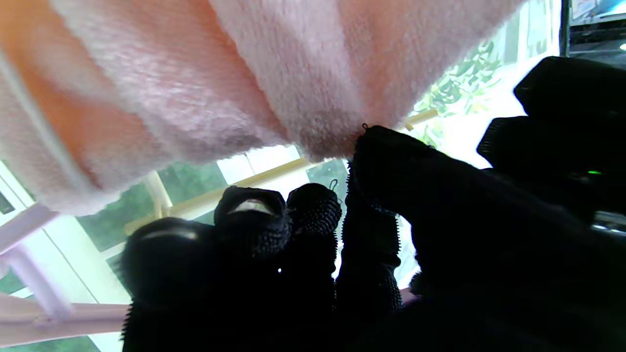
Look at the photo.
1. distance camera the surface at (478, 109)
~643 millimetres
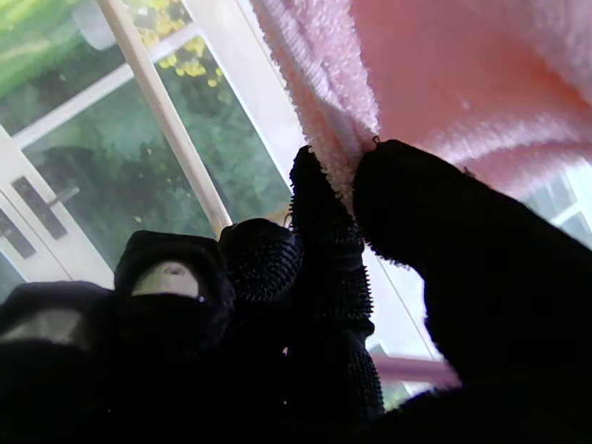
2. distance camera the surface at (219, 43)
~374 millimetres
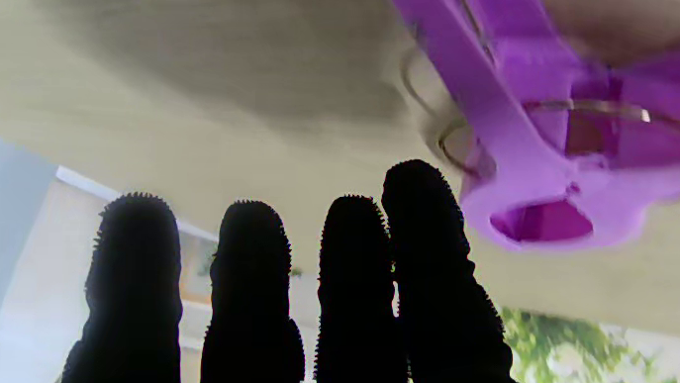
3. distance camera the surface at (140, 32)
~174 millimetres
